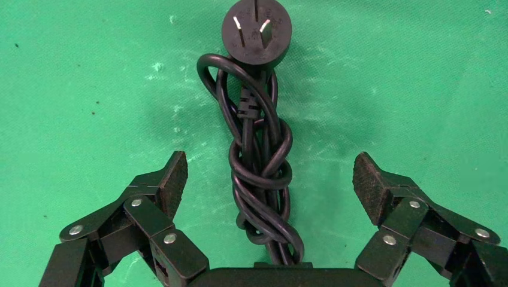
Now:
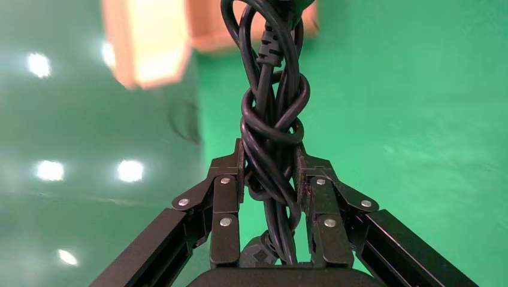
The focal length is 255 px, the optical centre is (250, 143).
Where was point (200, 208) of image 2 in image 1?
on the gripper
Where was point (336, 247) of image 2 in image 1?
on the gripper
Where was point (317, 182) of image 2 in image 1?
on the gripper
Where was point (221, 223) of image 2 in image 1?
on the gripper
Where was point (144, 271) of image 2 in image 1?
on the gripper
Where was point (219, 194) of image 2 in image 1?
on the gripper
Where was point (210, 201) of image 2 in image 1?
on the gripper
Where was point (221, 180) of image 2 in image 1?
on the gripper
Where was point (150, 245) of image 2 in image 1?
on the gripper
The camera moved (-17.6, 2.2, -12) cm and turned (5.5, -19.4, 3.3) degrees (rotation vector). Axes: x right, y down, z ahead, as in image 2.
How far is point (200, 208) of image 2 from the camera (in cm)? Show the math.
Match in image 1: it moves with the camera, so can't triangulate
Depth ≈ 10.6 cm
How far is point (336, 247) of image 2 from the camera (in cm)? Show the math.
Match in image 1: it moves with the camera, so can't triangulate
Depth ≈ 8.3 cm
